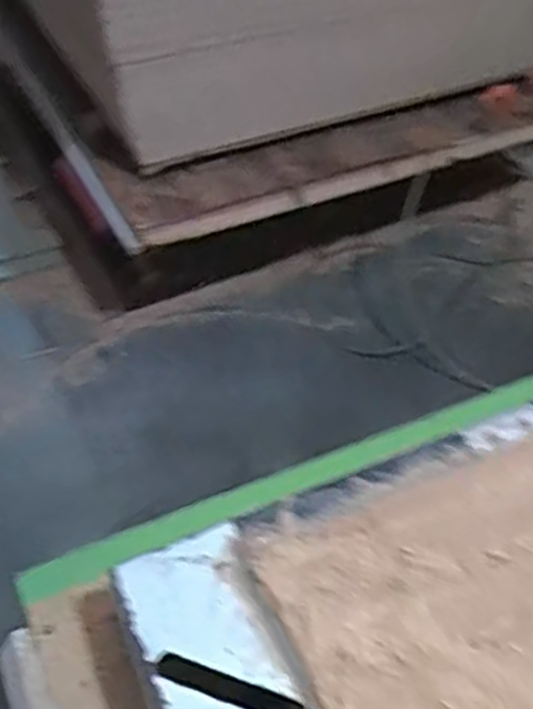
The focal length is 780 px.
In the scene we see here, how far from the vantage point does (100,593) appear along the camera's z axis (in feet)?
2.607

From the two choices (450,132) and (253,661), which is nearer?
(253,661)

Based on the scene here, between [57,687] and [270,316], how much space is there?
4.837 feet

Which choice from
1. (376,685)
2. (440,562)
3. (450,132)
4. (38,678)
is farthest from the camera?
(450,132)

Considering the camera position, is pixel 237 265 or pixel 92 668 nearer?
pixel 92 668

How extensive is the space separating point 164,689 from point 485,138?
1718 millimetres

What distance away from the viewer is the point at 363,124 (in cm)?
191.9

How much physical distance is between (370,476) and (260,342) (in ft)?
4.505

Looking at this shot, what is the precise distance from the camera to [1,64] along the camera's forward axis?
1993 millimetres

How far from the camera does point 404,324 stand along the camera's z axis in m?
2.116

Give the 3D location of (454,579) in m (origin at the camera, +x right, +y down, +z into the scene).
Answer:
(0.162, 0.193, 0.668)

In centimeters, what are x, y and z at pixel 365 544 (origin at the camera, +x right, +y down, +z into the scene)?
(8.7, 16.7, 68.4)

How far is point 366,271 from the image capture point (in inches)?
85.24

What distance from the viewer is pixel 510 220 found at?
2.307m

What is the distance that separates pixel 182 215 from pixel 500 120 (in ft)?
3.084

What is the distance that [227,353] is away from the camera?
2097 millimetres

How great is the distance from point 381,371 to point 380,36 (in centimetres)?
84.8

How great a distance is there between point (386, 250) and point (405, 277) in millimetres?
94

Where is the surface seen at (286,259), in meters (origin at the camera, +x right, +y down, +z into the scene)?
(0.058, -0.267, 2.194)

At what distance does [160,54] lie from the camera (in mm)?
1559

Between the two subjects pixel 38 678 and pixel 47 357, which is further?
pixel 47 357

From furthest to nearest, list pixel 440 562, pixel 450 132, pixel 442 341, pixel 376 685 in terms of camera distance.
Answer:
pixel 442 341, pixel 450 132, pixel 440 562, pixel 376 685

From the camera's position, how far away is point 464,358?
211.2 centimetres
